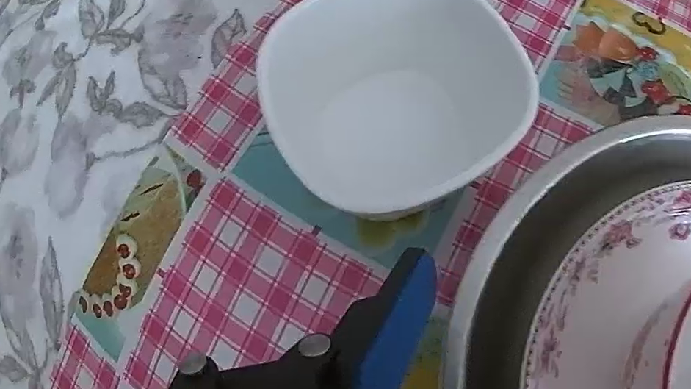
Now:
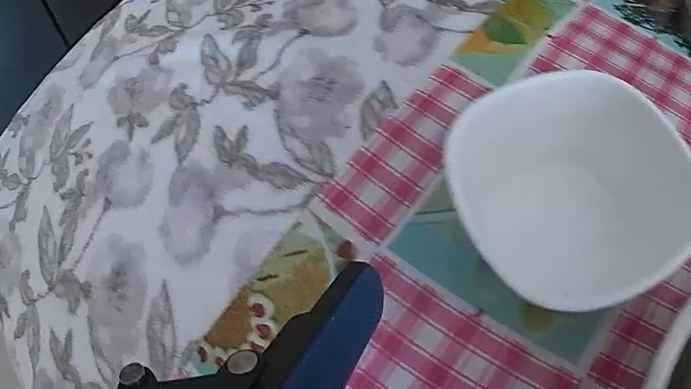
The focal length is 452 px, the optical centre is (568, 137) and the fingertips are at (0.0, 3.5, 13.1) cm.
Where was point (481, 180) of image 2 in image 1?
[295, 91]
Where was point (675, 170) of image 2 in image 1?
[501, 61]
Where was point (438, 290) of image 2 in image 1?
[276, 210]
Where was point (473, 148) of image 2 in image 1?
[286, 58]
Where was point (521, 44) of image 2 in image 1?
out of view
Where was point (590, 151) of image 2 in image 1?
[413, 51]
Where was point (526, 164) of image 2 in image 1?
[345, 71]
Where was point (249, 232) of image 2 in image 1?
[115, 175]
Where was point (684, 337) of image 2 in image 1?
[504, 240]
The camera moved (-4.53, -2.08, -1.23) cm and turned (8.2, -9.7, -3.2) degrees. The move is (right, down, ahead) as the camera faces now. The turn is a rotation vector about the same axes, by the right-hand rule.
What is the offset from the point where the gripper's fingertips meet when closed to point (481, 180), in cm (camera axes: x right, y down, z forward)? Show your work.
In image 1: (295, 91)
Lens distortion: too large to triangulate
Depth by eye ~ 21.9 cm
Right of the camera = (x - centre x) * depth / focal length = (481 - 568) * 21.9 / 452 = -4.2 cm
Down from the camera = (y - centre y) * depth / focal length = (180 - 137) * 21.9 / 452 = 2.1 cm
From the fingertips = (right, down, depth) - fingertips = (-4.2, 2.1, 21.9) - (0.0, 3.5, 13.1) = (-4.2, -1.4, 8.8) cm
Would closing now pinch that exact spot? no
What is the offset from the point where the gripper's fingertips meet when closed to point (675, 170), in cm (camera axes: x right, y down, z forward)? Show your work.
In image 1: (501, 61)
Lens distortion: small
Without the rotation = (501, 61) rotated by (-8.2, 9.7, 3.2) degrees = (581, 126)
Shift in x = 581 - 675 = -94 px
Pixels from centre = 581 - 568 = 13 px
Depth = (focal length * move right - pixels from centre * move ahead) / shift = (452 * (-4.53) - 13 * (-1.23)) / (-94) = (-2047.56 - (-15.99)) / (-94) = -2031.57 / (-94) = 21.6 cm
Right of the camera ~ 5.3 cm
Down from the camera ~ 1.6 cm
From the fingertips = (right, down, depth) - fingertips = (5.3, 1.6, 21.6) - (0.0, 3.5, 13.1) = (5.3, -1.9, 8.5) cm
Would closing now pinch that exact spot? no
